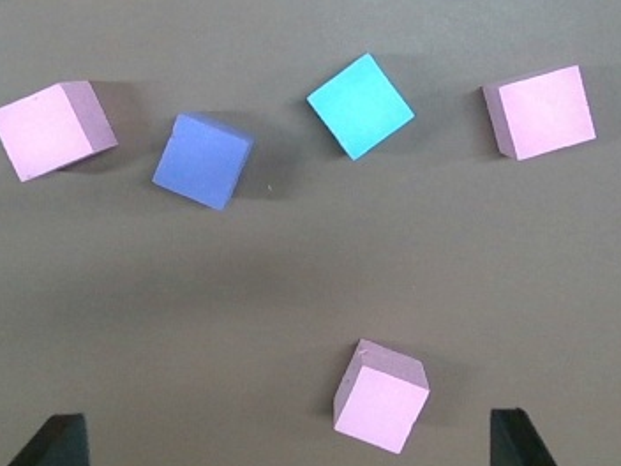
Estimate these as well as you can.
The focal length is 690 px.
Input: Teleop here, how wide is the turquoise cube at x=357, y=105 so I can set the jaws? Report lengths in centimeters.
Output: About 5.6 centimetres across.
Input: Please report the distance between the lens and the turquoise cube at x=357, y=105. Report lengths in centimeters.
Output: I'd say 52.1 centimetres.
